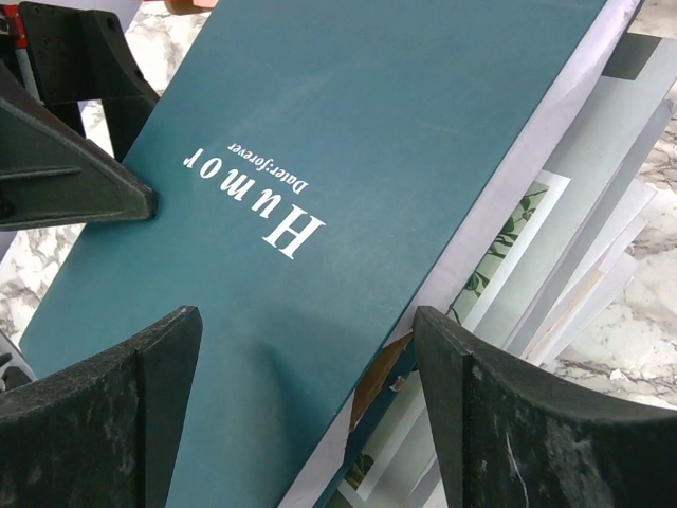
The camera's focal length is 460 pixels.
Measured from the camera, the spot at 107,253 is 0.214 m away.
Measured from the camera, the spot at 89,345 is 0.201 m away.
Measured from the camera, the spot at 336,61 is 0.180 m away.
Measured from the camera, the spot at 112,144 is 0.278 m away.
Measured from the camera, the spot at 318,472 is 0.148 m away.
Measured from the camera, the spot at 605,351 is 0.321 m away.
